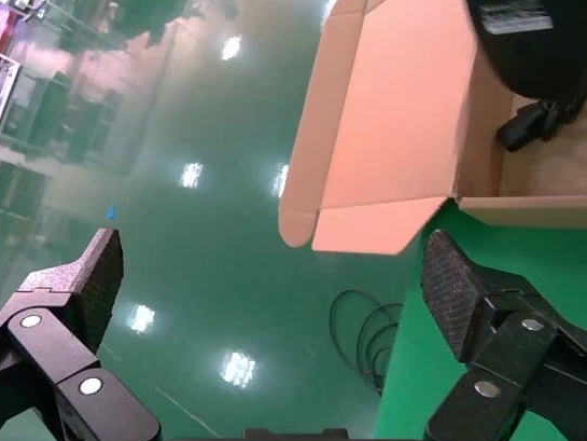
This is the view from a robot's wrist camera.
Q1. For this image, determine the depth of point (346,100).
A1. 46.8cm

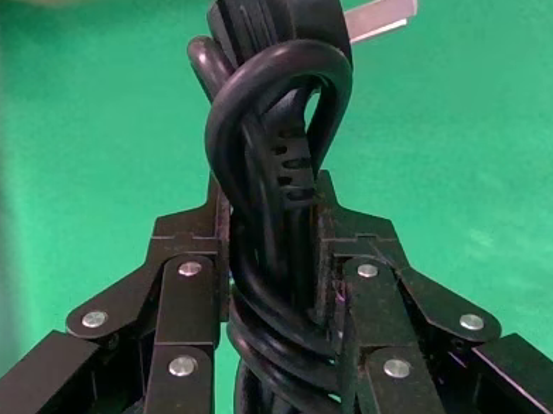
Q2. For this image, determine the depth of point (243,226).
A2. 14.5cm

